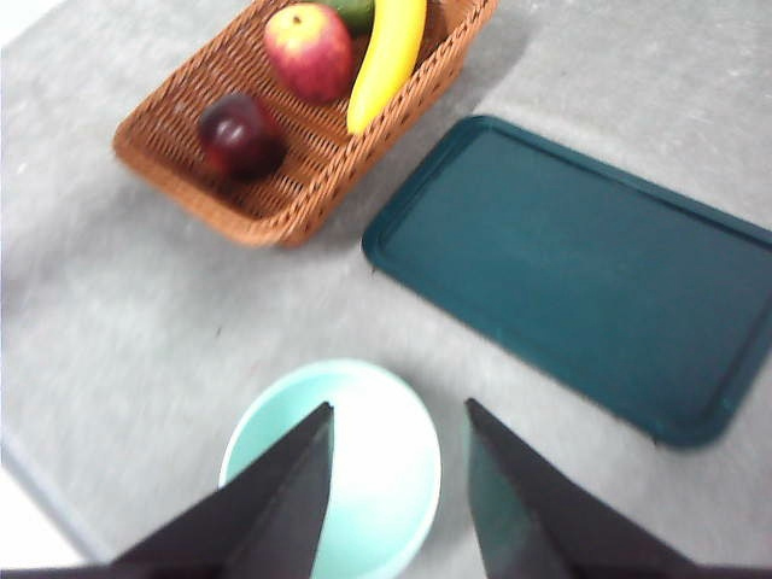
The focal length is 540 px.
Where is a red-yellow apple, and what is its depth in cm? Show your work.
Position in the image: (308, 50)
Opposite edges: (274, 70), (350, 36)
Size in the image = √((350 - 274)² + (70 - 36)²) = 83 px
Real size ≈ 6.8 cm
Depth = focal length · real size / size in the image = 540 · 6.8 / 83 = 44.2 cm
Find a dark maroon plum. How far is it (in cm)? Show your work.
Position in the image: (241, 135)
Opposite edges: (207, 163), (271, 117)
Size in the image = √((271 - 207)² + (163 - 117)²) = 79 px
Real size ≈ 6.2 cm
Depth = focal length · real size / size in the image = 540 · 6.2 / 79 = 42.4 cm
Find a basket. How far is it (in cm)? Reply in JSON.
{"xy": [181, 151], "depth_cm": 46.4}
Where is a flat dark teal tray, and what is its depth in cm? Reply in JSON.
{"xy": [579, 273], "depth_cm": 37.0}
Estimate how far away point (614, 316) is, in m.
0.352
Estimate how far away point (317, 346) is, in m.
0.383
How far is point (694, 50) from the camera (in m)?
0.447
